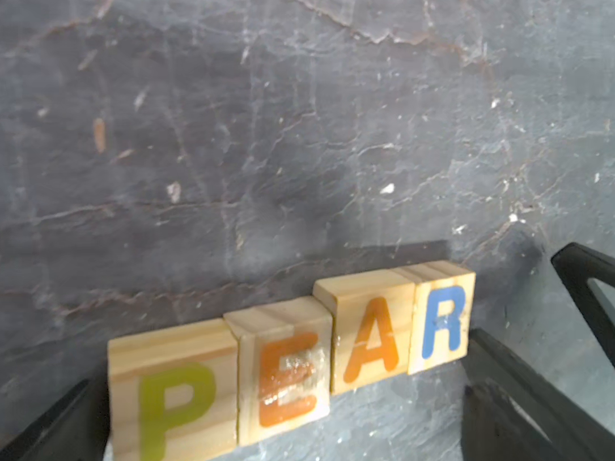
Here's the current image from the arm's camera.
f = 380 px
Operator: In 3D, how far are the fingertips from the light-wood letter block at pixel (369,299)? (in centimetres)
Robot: 3.7 cm
